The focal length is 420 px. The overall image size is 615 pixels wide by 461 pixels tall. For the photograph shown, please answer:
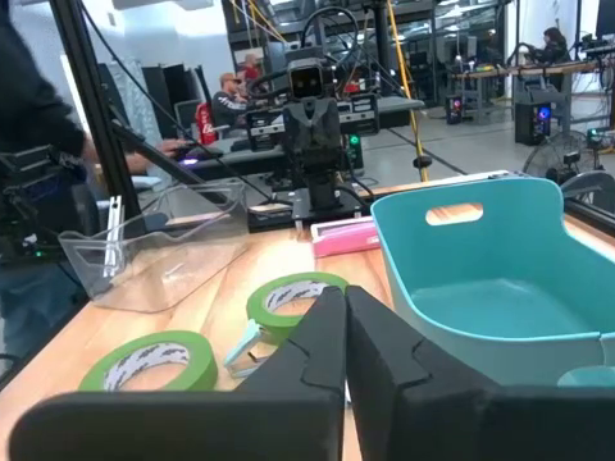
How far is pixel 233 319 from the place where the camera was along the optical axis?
48.8cm

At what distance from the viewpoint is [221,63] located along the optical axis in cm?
453.3

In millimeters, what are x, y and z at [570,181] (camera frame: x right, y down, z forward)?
(409, -77, 642)

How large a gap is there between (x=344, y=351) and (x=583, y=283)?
1.172 ft

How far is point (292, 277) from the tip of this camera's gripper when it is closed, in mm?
404

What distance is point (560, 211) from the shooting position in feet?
1.293

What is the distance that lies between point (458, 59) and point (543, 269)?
16.094 feet

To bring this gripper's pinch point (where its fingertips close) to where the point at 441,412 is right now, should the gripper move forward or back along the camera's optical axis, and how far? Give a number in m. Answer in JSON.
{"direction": "back", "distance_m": 0.060}

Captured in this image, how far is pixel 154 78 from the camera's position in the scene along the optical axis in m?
4.612

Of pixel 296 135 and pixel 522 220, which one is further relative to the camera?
pixel 296 135

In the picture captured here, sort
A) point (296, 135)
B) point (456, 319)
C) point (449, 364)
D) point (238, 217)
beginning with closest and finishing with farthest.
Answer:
1. point (449, 364)
2. point (456, 319)
3. point (296, 135)
4. point (238, 217)

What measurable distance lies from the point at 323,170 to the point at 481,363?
0.563m

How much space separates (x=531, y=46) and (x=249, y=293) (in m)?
4.976

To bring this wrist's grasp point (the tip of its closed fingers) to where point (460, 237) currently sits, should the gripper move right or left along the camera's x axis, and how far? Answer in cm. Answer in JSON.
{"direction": "right", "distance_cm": 15.5}

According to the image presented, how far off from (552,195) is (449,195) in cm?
9.6

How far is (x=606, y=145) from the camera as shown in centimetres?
390.9

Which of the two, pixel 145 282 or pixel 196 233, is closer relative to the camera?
pixel 145 282

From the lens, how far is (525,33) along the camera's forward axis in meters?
4.486

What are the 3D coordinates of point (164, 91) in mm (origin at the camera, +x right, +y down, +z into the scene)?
(-1594, -1549, 4627)

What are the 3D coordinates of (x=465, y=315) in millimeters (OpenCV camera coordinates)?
(159, 86, 416)

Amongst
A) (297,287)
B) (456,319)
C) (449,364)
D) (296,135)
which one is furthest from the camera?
(296,135)

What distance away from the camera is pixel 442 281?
0.466 metres

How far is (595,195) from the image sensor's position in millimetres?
651

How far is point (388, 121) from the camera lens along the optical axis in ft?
3.988

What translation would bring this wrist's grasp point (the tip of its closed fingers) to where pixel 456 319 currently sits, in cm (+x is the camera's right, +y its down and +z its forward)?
(13.8, 7.0, 30.3)

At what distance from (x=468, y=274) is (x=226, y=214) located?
364 millimetres

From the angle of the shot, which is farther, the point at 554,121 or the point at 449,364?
the point at 554,121
